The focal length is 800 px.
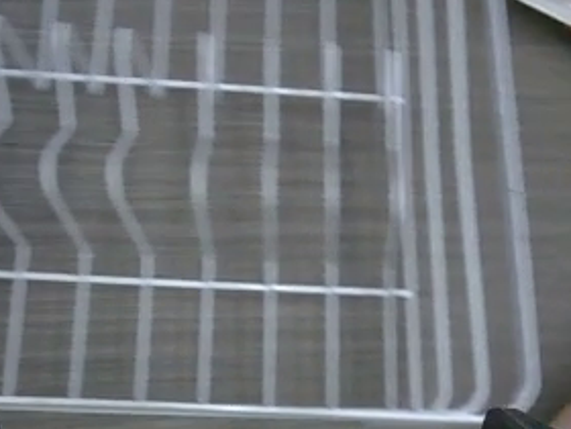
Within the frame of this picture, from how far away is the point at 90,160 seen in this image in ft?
1.402

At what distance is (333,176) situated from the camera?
1.460ft

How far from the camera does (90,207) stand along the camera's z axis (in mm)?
416

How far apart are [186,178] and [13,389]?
141mm

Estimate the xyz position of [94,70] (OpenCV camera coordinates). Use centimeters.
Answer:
(-10.3, -7.7, 44.5)

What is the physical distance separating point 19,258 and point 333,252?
16.1 centimetres

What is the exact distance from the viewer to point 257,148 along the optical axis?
0.446 m

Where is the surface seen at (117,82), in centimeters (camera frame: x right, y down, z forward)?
(-9.0, -6.9, 43.9)

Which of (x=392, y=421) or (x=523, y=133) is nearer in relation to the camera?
(x=392, y=421)

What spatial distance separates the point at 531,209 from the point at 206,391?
0.210 meters

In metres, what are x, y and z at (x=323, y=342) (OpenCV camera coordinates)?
(0.019, 0.065, 0.406)

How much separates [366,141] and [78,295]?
0.588 ft

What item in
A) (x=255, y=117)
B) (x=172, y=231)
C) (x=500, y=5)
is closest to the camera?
(x=172, y=231)

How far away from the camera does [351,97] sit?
1.515 feet

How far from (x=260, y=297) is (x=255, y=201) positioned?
0.177 ft

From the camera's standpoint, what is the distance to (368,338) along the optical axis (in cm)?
41.1

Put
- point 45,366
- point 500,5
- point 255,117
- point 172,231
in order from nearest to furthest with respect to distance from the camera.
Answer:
point 45,366
point 172,231
point 255,117
point 500,5

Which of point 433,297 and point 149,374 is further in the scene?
point 433,297

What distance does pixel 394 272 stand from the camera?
1.405 feet

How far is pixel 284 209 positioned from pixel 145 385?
12.0 centimetres

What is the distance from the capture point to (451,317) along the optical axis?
1.393 feet

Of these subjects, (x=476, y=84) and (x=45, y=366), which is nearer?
(x=45, y=366)

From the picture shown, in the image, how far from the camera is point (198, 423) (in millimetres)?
379
